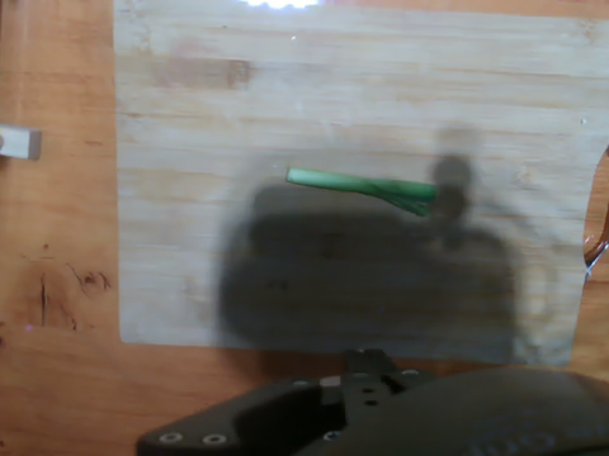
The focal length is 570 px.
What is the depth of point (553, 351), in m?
0.424
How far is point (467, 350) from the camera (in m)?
0.423
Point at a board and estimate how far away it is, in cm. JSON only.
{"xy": [457, 100], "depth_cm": 38.0}
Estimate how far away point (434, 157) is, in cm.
38.9
